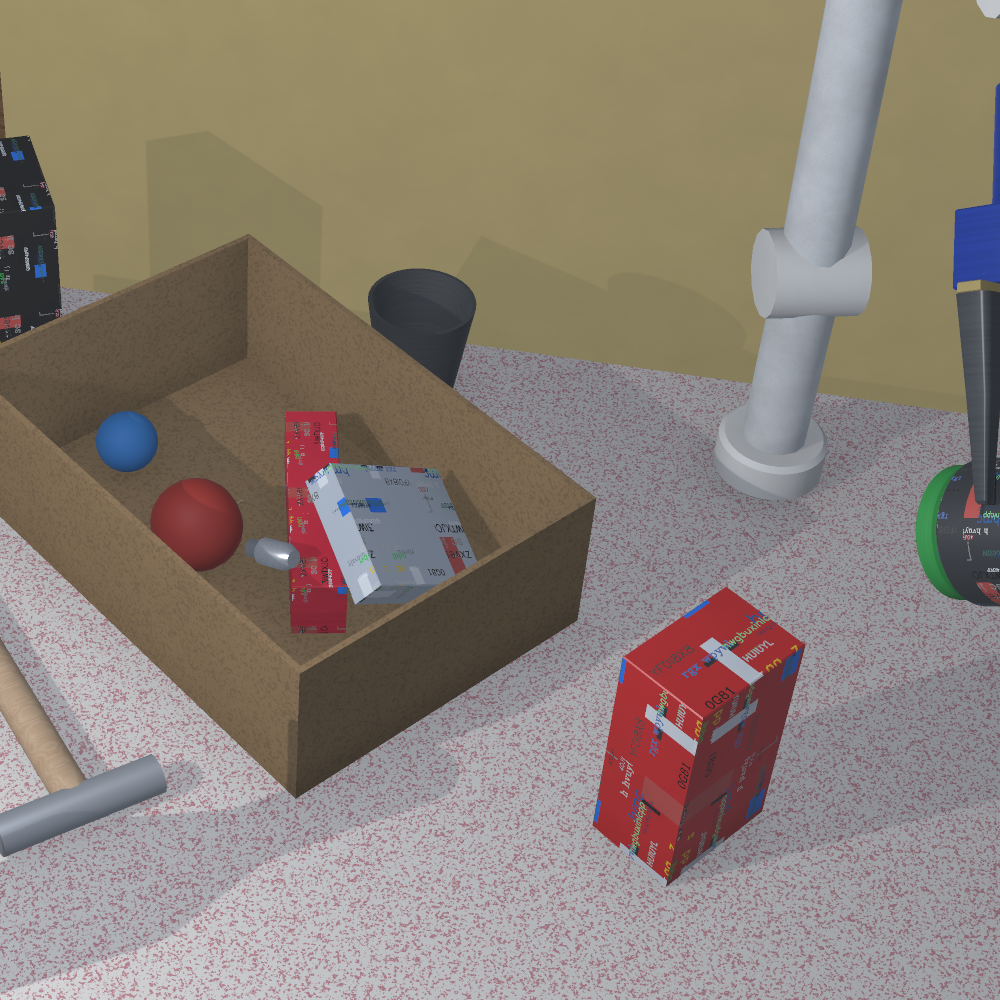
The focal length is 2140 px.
In this image, the depth of the box at <306, 529> is roughly 1.51m.
Looking through the camera, the surface at <270, 426> is about 1.66m away.
The depth at the plug at <273, 553> is 1.47m.
Going straight from the cup at <424, 312> to the box at <306, 529> covers 0.27m.
A straight line from the plug at <273, 553> to the surface at <906, 767> would be 0.46m long.
